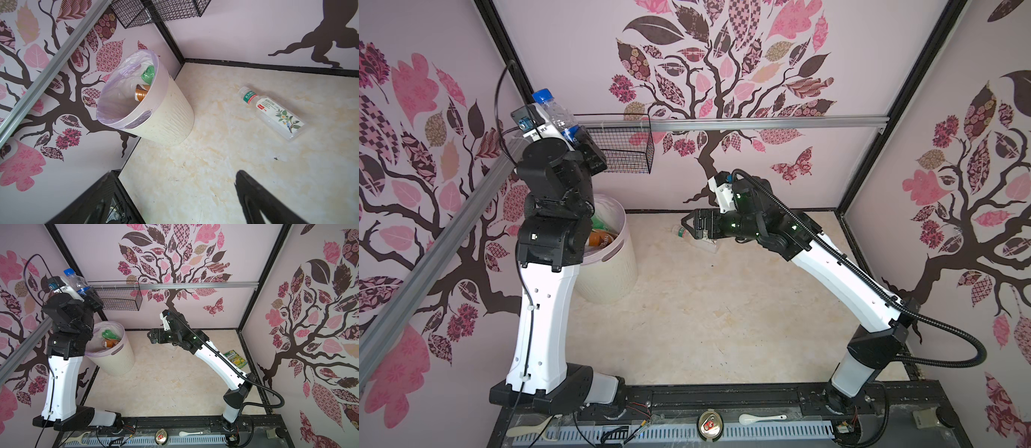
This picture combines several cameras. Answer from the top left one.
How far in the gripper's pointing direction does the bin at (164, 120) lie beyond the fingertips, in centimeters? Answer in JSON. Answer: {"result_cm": 27.2}
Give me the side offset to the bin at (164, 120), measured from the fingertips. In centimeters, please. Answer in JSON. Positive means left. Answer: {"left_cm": 2.5}
